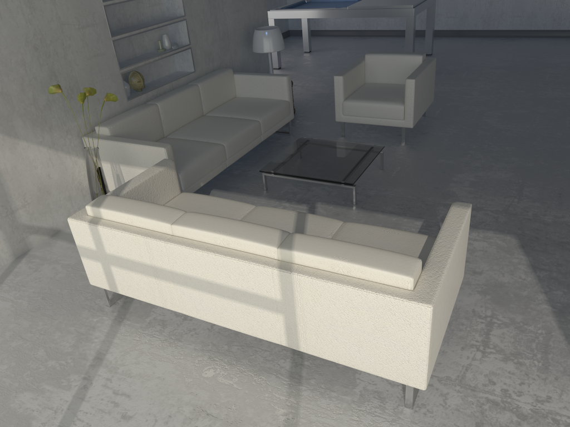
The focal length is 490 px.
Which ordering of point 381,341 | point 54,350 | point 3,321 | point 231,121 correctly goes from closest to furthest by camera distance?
point 381,341, point 54,350, point 3,321, point 231,121

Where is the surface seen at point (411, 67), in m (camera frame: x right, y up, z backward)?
(1.21, 1.40, -4.74)

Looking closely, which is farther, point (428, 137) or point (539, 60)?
point (539, 60)

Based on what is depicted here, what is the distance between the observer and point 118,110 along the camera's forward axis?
398 centimetres

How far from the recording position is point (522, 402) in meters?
2.06

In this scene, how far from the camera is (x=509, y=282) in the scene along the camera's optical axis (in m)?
2.73

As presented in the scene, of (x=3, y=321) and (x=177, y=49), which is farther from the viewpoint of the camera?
(x=177, y=49)

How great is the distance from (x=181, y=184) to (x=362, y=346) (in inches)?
78.9

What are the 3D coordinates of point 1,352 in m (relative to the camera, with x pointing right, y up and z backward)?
(-1.48, -0.73, -2.59)

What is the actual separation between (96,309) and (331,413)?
151cm

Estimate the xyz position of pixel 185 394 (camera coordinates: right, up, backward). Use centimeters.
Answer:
(-45, -82, -225)

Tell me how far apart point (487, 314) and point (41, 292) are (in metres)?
2.57

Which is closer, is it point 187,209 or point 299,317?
point 299,317

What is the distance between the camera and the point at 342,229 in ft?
8.70

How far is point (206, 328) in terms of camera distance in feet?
8.58

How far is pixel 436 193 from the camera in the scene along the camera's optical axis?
3661mm

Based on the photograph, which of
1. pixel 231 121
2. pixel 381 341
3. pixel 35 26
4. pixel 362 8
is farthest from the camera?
pixel 362 8

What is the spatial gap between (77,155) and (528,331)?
320cm

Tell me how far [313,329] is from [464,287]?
3.52 ft

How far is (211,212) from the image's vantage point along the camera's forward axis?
9.57ft

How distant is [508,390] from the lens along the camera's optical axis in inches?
83.2

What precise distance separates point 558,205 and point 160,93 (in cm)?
329

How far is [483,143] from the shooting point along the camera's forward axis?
4.37 metres
